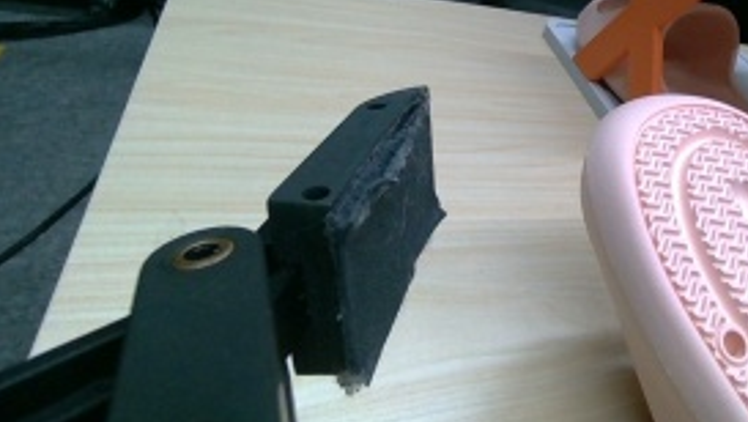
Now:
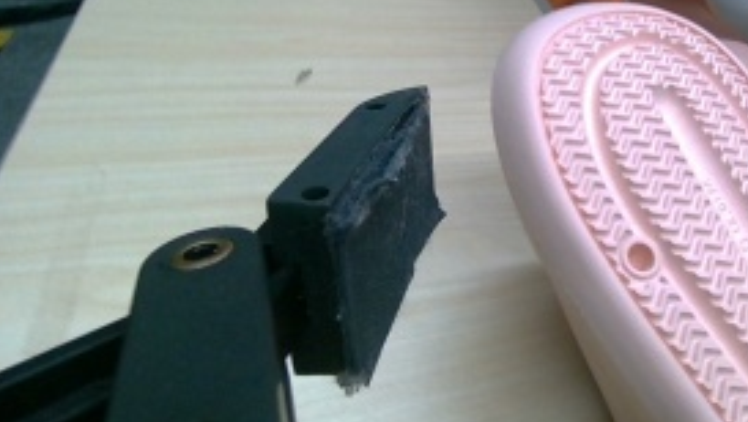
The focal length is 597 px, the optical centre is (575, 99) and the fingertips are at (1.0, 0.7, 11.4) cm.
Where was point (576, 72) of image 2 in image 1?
[665, 164]
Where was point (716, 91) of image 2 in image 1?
out of view
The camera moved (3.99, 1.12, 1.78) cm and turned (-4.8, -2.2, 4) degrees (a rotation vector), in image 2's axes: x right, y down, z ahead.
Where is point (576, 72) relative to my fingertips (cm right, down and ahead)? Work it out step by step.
In image 1: (665, 164)
Lens distortion: small
Corrected for the turn = (665, 164) rotated by (4.8, 2.2, -4) degrees = (691, 107)
Disparity in x = 691 - 576 = 115 px
Pixels from centre = 691 - 575 = 116 px
Depth = (focal length * move right - pixels from centre * move ahead) / disparity = (597 * 3.99 - 116 * 1.78) / 115 = (2382.03 - 206.48) / 115 = 2175.55 / 115 = 18.9 cm
Right of the camera = (x - centre x) * depth / focal length = (576 - 575) * 18.9 / 597 = 0.0 cm
Down from the camera = (y - centre y) * depth / focal length = (72 - 99) * 18.9 / 597 = -0.9 cm
From the fingertips = (right, down, depth) - fingertips = (0.0, -0.9, 18.9) - (1.0, 0.7, 11.4) = (-1.0, -1.6, 7.5) cm
Would the fingertips close on that exact spot? no
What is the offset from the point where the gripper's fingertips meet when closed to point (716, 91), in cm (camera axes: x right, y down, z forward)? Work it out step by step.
In image 1: out of view, so can't triangulate
Depth: about 20.6 cm
Right of the camera = (x - centre x) * depth / focal length = (716 - 575) * 20.6 / 597 = 4.9 cm
Down from the camera = (y - centre y) * depth / focal length = (91 - 99) * 20.6 / 597 = -0.3 cm
From the fingertips = (right, down, depth) - fingertips = (4.9, -0.3, 20.6) - (1.0, 0.7, 11.4) = (3.9, -1.0, 9.2) cm
Would the fingertips close on that exact spot? no
